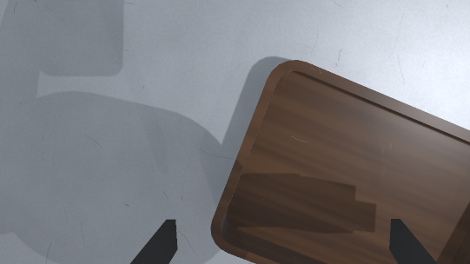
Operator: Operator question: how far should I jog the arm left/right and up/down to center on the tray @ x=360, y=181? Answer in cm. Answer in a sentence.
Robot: It needs 3.2 cm right and 1.8 cm up.
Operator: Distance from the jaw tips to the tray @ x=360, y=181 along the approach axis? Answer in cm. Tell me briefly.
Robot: 1.3 cm more.
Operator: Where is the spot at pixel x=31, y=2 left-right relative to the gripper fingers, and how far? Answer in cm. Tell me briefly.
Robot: 9.7 cm left or so.
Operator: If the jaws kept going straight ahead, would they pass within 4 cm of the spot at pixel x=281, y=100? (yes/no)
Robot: No
